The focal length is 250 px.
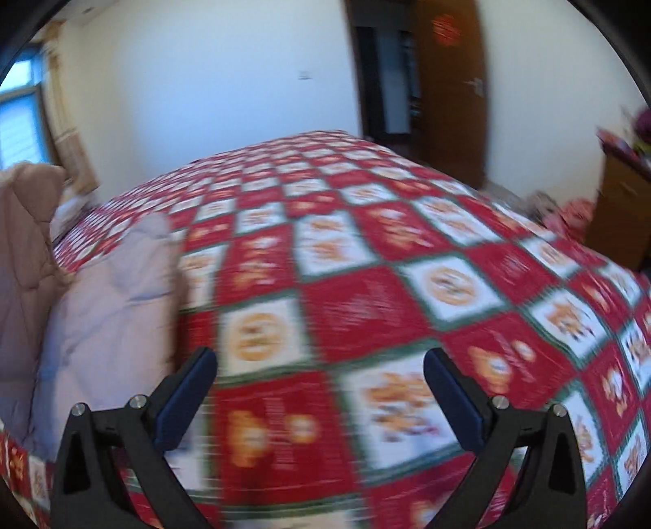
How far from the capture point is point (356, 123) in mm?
1991

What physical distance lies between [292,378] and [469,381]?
0.450 feet

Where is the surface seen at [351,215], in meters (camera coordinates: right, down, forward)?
(0.055, -0.093, 0.362)

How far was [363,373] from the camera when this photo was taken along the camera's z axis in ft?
0.58

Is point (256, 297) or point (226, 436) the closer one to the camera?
point (226, 436)

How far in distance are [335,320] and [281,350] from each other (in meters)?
0.06

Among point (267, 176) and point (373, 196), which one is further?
point (267, 176)

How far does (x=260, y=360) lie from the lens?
0.20 meters

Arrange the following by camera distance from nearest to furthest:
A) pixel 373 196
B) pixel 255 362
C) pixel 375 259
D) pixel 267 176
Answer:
pixel 255 362
pixel 375 259
pixel 373 196
pixel 267 176

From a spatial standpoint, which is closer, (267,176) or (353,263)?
(353,263)

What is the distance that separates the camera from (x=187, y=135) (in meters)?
1.62

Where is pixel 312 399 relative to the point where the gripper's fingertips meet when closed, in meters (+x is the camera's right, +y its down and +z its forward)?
(-0.002, 0.053, 0.039)

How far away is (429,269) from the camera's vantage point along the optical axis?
24.9cm

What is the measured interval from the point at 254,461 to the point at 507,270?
30.8cm

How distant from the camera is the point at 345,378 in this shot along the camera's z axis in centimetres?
17.7

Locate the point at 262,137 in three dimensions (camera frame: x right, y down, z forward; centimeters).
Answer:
(-43.7, -118.6, 185.3)

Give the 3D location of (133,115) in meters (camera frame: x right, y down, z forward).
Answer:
(-1.488, -1.336, 1.321)

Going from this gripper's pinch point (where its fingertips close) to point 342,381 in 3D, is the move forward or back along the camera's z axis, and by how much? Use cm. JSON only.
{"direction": "forward", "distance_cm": 4.6}

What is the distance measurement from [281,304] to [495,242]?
10.98 inches

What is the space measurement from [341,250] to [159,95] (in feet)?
7.16

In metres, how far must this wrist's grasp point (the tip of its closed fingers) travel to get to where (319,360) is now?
0.07

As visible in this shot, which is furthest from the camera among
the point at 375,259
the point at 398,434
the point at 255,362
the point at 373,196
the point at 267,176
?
the point at 267,176

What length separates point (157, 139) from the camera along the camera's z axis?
154.0cm

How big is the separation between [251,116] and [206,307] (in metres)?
2.04

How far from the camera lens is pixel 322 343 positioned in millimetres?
205

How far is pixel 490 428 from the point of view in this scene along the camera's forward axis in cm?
5.3

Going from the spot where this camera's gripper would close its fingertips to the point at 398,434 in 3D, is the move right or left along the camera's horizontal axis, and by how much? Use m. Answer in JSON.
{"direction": "right", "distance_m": 0.055}
